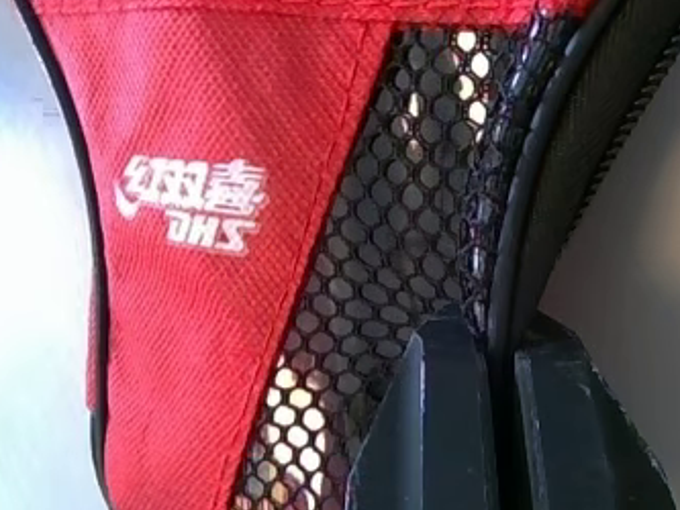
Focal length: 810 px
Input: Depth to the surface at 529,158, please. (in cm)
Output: 10.2 centimetres.
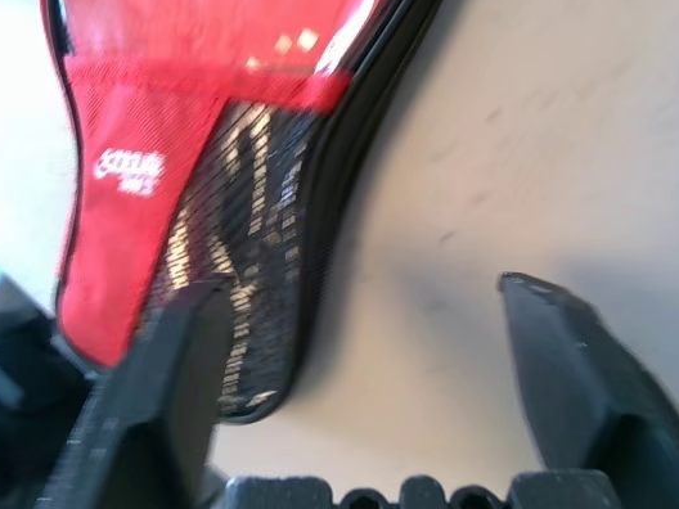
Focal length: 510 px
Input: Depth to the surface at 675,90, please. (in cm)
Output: 14.2 centimetres.
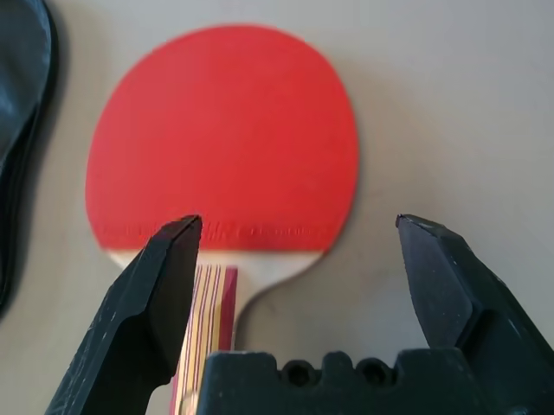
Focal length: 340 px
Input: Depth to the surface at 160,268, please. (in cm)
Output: 8.3 centimetres.
